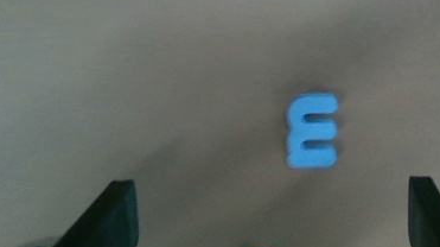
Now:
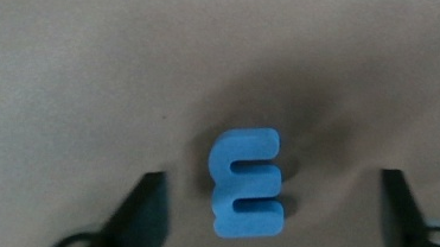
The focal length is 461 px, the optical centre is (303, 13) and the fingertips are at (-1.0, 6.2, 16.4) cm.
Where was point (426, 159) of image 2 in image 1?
[431, 120]
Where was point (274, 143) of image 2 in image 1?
[333, 103]
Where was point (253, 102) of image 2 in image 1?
[319, 76]
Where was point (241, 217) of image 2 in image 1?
[306, 153]
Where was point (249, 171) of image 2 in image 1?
[314, 121]
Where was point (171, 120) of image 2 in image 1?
[261, 85]
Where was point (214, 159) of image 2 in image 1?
[291, 112]
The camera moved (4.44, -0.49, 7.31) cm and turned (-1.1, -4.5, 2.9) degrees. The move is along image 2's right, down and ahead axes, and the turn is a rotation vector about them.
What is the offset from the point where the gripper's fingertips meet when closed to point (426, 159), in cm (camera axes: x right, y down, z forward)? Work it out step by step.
Same point in image 1: (431, 120)
Lens distortion: small
With the camera's turn undone = (431, 120) rotated by (1.1, 4.5, -2.9) degrees = (476, 106)
Disparity in y = 106 - 159 = -53 px
Pixels from centre = 106 - 13 = 93 px
Depth = (focal length * move down - pixels from centre * move ahead) / disparity = (461 * (-0.49) - 93 * 7.31) / (-53) = (-225.89 - 679.83) / (-53) = -905.72 / (-53) = 17.1 cm
Right of the camera = (x - centre x) * depth / focal length = (426 - 303) * 17.1 / 461 = 4.6 cm
Down from the camera = (y - centre y) * depth / focal length = (159 - 13) * 17.1 / 461 = 5.4 cm
From the fingertips = (right, down, depth) - fingertips = (4.6, 5.4, 17.1) - (-1.0, 6.2, 16.4) = (5.6, -0.8, 0.7) cm
Would the fingertips close on that exact spot? no
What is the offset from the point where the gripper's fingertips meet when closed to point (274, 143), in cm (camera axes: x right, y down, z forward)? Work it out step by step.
Same point in image 1: (333, 103)
Lens distortion: small
With the camera's turn undone = (333, 103) rotated by (1.1, 4.5, -2.9) degrees = (374, 92)
Disparity in x = 374 - 274 = 100 px
Pixels from centre = 374 - 303 = 71 px
Depth = (focal length * move right - pixels from centre * move ahead) / disparity = (461 * 4.44 - 71 * 7.31) / 100 = (2046.84 - 519.01) / 100 = 1527.83 / 100 = 15.3 cm
Right of the camera = (x - centre x) * depth / focal length = (274 - 303) * 15.3 / 461 = -1.0 cm
Down from the camera = (y - centre y) * depth / focal length = (143 - 13) * 15.3 / 461 = 4.3 cm
From the fingertips = (right, down, depth) - fingertips = (-1.0, 4.3, 15.3) - (-1.0, 6.2, 16.4) = (0.0, -1.9, -1.1) cm
Would the fingertips close on that exact spot? no
